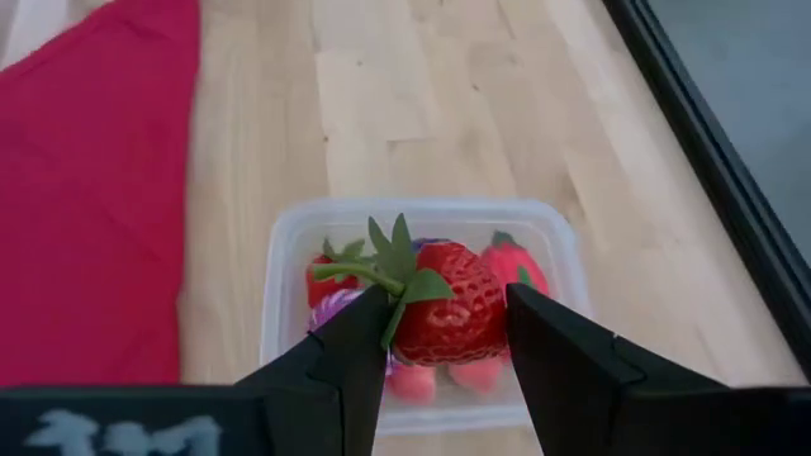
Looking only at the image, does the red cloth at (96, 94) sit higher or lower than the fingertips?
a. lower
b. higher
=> b
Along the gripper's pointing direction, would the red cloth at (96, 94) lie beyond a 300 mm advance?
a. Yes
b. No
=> b
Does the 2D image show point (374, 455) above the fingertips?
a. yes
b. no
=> b
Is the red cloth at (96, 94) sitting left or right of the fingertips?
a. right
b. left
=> b
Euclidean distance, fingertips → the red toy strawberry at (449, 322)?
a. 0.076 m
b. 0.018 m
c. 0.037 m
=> b
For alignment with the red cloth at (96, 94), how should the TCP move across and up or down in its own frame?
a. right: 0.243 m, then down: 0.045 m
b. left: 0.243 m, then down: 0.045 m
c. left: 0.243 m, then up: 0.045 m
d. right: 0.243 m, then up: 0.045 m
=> c
